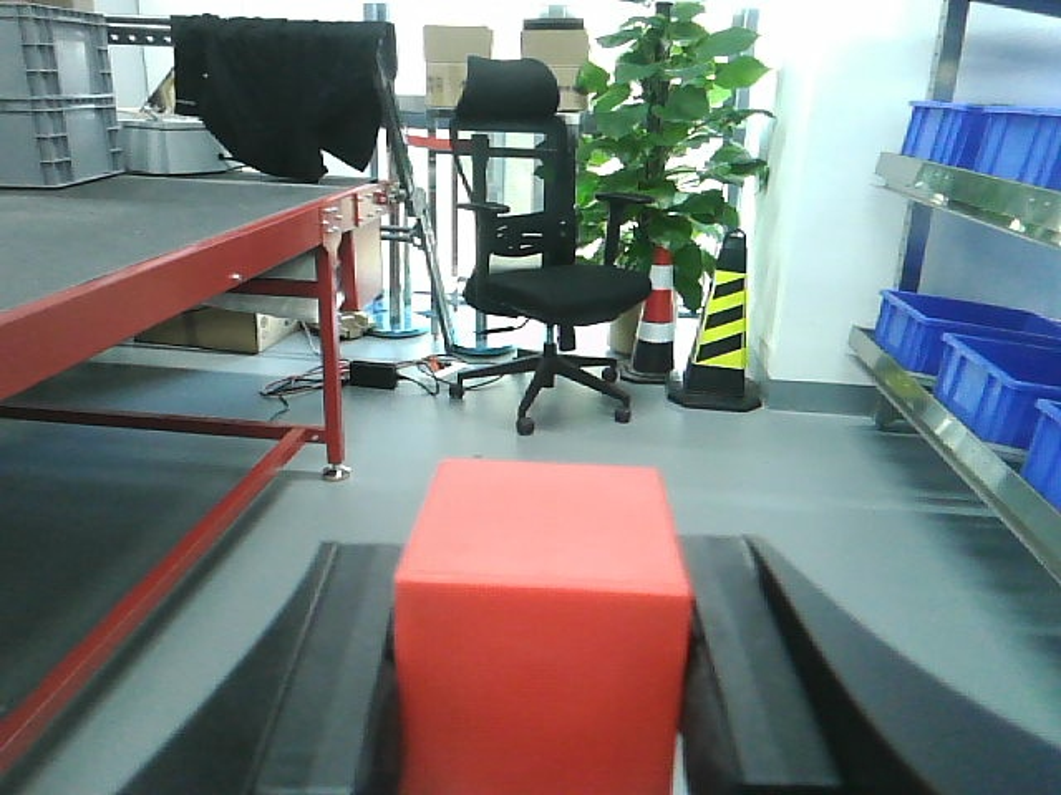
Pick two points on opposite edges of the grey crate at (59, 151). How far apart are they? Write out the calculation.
Real span ≈ 21.2 cm
Endpoints: (58, 98), (61, 185)
Span in pixels = √((61 - 58)² + (185 - 98)²) = 87 px
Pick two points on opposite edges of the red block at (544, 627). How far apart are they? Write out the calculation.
Real span ≈ 3.1 cm
Endpoints: (395, 627), (688, 627)
Span in pixels = 688 - 395 = 293 px
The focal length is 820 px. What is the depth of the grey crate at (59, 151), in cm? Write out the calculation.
Depth = focal length · real span / span in pixels = 820 · 21.2 / 87 = 199.8 cm
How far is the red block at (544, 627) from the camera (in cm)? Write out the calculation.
Depth = focal length · real span / span in pixels = 820 · 3.1 / 293 = 8.7 cm
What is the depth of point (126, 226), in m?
1.636
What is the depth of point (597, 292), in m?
2.532
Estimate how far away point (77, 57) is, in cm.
207.8
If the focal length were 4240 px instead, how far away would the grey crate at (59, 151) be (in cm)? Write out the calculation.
Depth = focal length · real span / span in pixels = 4240 · 21.2 / 87 = 1033.2 cm
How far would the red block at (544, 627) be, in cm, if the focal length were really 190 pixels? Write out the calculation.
Depth = focal length · real span / span in pixels = 190 · 3.1 / 293 = 2.0 cm
